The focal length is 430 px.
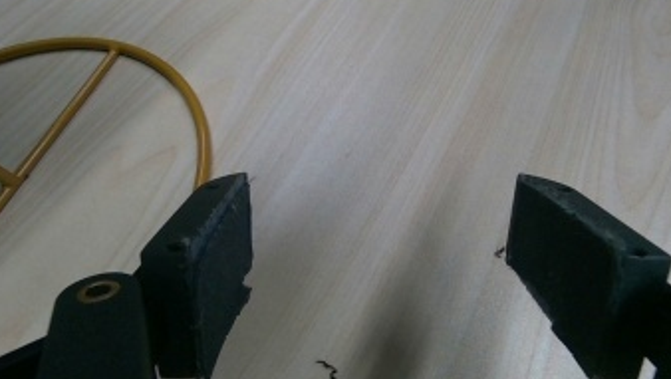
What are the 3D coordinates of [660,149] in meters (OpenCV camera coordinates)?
(0.128, -0.016, 0.166)

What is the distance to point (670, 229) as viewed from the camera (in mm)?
152

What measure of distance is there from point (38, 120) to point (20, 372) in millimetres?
166

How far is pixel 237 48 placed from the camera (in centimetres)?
20.3

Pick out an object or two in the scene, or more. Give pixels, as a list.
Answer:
- base ring (191, 118)

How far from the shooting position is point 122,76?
200 mm

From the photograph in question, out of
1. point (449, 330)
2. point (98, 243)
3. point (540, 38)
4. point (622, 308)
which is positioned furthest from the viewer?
point (540, 38)

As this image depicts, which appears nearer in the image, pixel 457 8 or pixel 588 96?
pixel 588 96

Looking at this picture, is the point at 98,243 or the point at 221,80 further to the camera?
the point at 221,80

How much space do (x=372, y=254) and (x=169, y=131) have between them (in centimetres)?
10.1

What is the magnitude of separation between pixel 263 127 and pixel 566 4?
15.8 cm

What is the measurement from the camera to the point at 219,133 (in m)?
0.182

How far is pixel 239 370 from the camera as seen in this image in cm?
14.1

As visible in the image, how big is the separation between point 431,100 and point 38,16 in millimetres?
205

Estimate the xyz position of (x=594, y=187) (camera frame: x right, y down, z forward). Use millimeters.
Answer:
(99, -1, 161)

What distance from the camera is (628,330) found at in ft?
0.233

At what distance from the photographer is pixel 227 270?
85 mm

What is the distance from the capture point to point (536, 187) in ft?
0.307
